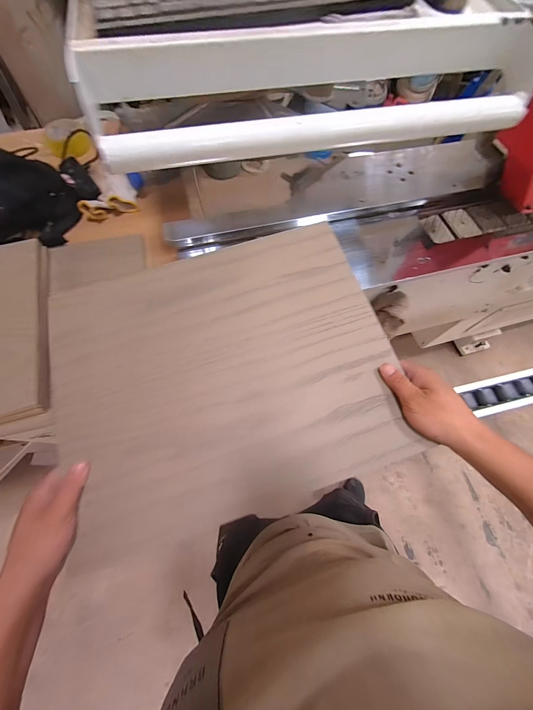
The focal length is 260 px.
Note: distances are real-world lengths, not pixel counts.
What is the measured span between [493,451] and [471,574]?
53.11 inches

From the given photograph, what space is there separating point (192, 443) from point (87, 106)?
16.20 inches

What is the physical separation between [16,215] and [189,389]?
0.620 metres

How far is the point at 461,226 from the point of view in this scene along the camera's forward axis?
579mm

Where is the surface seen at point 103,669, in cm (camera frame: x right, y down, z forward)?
(-58.4, 112.9, 94.4)

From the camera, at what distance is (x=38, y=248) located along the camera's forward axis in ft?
1.847

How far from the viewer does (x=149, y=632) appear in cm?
98.2

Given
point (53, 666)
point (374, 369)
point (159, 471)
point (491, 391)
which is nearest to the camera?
point (159, 471)

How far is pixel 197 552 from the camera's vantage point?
1.099 meters

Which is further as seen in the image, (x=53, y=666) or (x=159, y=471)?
(x=53, y=666)

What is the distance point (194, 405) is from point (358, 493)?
1.077 m

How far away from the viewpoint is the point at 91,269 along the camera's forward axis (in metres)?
0.579

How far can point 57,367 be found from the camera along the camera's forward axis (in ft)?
1.193

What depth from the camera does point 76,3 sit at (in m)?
0.339

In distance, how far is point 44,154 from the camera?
0.730 metres

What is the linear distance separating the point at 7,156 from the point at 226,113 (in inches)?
20.41

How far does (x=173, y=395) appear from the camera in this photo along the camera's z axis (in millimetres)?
342

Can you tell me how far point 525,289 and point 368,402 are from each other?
1.028 metres

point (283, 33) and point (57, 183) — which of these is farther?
point (57, 183)

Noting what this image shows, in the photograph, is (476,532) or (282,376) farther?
(476,532)

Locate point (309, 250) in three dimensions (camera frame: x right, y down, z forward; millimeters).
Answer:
(68, -163, 411)

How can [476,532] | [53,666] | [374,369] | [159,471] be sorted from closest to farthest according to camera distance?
[159,471]
[374,369]
[53,666]
[476,532]

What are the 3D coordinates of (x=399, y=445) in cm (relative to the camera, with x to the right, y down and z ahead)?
(16.0, 10.9, 31.6)
